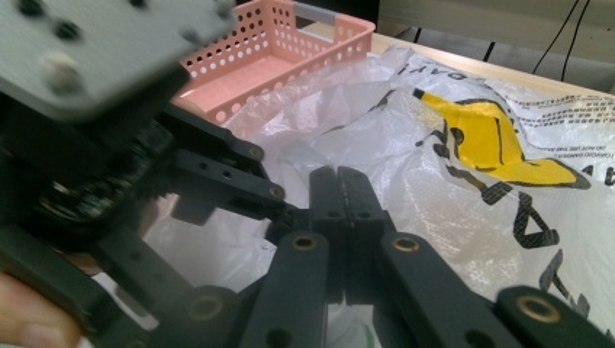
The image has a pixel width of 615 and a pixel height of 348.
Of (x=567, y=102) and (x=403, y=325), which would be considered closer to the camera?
(x=403, y=325)

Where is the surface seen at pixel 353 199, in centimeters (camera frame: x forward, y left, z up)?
(10.4, -1.5, -0.9)

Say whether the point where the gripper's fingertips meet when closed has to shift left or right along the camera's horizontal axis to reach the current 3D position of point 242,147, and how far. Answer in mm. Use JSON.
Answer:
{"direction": "left", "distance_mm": 38}

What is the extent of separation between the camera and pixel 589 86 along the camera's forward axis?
1307 millimetres

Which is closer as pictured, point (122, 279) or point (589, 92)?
point (122, 279)

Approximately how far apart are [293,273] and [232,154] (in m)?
0.079

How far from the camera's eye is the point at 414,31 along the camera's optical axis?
6.725 feet

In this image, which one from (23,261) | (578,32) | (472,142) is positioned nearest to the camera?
(23,261)

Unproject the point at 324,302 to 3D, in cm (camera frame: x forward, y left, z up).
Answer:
(6.3, -0.3, -2.6)

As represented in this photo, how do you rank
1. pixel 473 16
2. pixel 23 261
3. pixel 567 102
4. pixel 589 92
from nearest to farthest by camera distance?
pixel 23 261 < pixel 567 102 < pixel 589 92 < pixel 473 16

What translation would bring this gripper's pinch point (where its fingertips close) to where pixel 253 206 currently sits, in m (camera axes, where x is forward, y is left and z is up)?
(0.026, 0.032, -0.008)

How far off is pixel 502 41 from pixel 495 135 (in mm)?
1321

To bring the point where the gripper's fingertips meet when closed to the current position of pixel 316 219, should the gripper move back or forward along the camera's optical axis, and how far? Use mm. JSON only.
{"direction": "back", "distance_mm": 19}

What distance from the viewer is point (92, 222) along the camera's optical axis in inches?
3.15

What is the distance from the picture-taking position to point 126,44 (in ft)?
0.206

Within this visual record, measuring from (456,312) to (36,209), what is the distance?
9.6cm

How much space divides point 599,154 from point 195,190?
33.1 centimetres

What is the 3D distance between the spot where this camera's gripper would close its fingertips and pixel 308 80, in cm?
20.3

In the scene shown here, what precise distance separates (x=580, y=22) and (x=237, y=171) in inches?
58.31

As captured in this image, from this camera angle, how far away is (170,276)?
0.086 meters

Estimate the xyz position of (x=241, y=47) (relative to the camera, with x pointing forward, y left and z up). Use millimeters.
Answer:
(458, 95, 184)

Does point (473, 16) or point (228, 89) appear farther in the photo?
point (473, 16)

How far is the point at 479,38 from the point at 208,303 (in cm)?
162.0

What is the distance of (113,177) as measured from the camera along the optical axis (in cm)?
8.9

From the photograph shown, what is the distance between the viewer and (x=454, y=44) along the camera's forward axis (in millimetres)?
1856

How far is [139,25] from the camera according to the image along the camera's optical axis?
0.066m

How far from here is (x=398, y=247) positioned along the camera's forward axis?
0.265 ft
